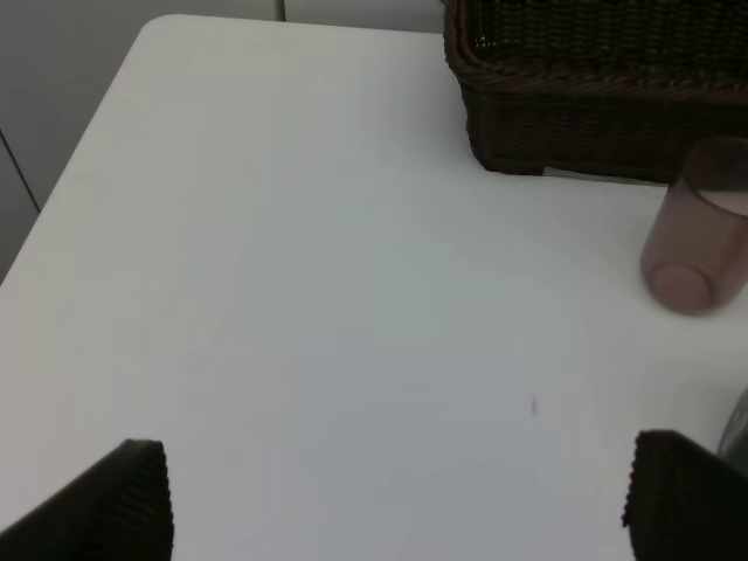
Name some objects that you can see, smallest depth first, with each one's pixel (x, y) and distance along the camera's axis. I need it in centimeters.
- brown translucent cup: [694, 256], 41.8 cm
- dark brown wicker basket: [617, 88], 44.4 cm

